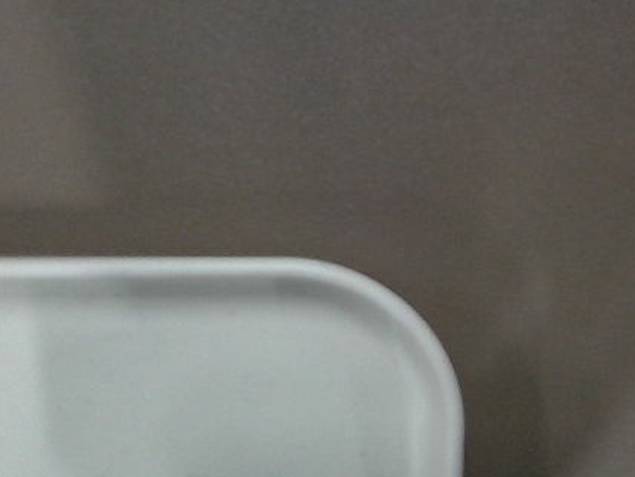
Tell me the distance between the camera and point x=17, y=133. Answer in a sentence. Along the camera's viewing axis, point x=17, y=133 is 14.5 cm out.
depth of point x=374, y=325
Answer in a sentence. The distance between the camera and point x=374, y=325 comes out to 14.5 cm.
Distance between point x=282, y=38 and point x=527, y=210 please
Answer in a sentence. Measured point to point, point x=282, y=38 and point x=527, y=210 are 6.0 cm apart.
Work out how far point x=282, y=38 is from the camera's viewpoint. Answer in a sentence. In this image, the depth of point x=282, y=38 is roughly 13.8 cm.
